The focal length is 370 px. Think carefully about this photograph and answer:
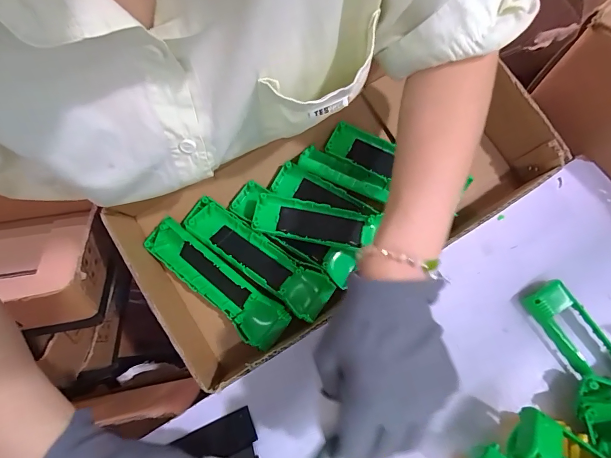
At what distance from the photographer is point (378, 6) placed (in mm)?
230

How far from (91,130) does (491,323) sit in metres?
0.380

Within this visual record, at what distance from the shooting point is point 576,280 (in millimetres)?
380

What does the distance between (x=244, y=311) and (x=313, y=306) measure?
0.070 meters

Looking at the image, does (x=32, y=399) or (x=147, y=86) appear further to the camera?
(x=32, y=399)

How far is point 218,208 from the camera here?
404 mm

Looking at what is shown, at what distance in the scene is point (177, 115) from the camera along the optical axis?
0.247 metres

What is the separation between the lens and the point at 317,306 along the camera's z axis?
38.2 centimetres

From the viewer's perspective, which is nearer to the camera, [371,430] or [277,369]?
[371,430]

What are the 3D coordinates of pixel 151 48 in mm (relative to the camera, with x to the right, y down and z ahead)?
(-85, -100, 206)

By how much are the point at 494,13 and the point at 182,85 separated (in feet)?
0.698

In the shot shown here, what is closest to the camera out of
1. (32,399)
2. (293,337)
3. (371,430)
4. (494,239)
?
(371,430)

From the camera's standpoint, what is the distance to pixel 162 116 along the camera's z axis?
0.245 m

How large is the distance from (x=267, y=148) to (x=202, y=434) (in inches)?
11.54

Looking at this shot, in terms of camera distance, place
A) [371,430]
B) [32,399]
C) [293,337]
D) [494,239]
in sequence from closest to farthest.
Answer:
1. [371,430]
2. [32,399]
3. [293,337]
4. [494,239]

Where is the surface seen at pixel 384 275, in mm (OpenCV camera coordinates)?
(52, 31, 246)

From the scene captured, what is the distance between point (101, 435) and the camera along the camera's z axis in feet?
0.880

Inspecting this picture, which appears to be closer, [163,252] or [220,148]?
[220,148]

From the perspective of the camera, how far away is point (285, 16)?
0.224 m

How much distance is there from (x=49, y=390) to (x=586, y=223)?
20.47 inches

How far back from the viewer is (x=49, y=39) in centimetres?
15.8

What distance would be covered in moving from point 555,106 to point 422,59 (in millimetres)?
242

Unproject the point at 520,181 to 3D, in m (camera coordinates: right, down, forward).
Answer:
(0.248, -0.055, 0.430)
